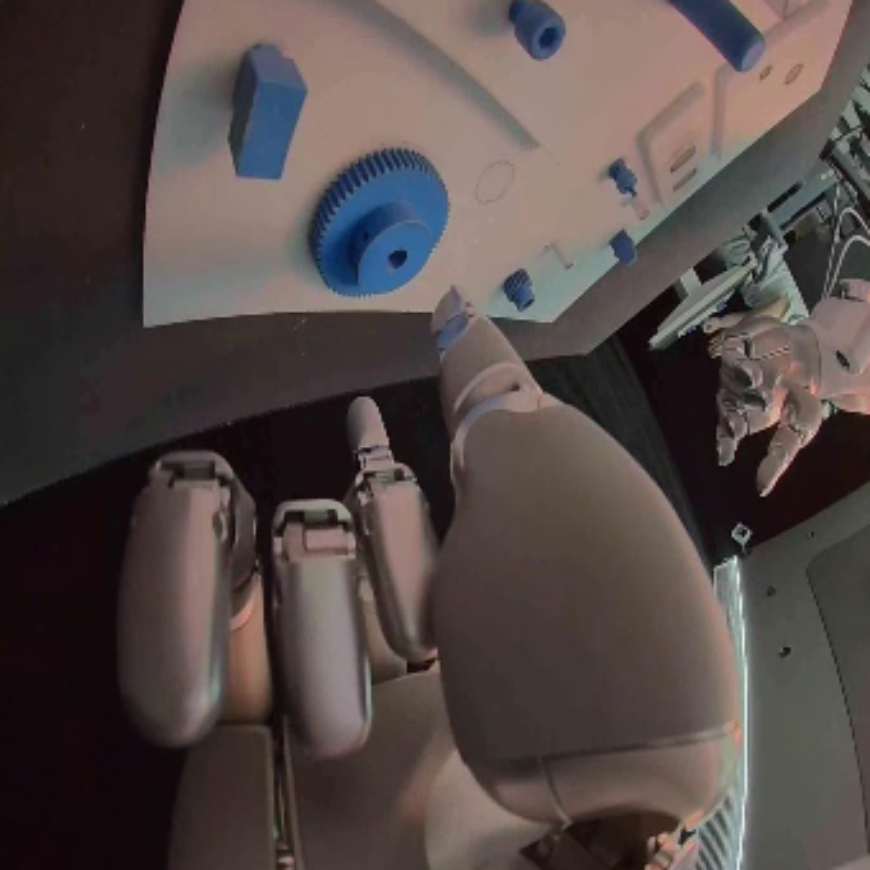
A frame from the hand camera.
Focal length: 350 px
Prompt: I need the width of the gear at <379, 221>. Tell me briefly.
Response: Probably around 6 cm.

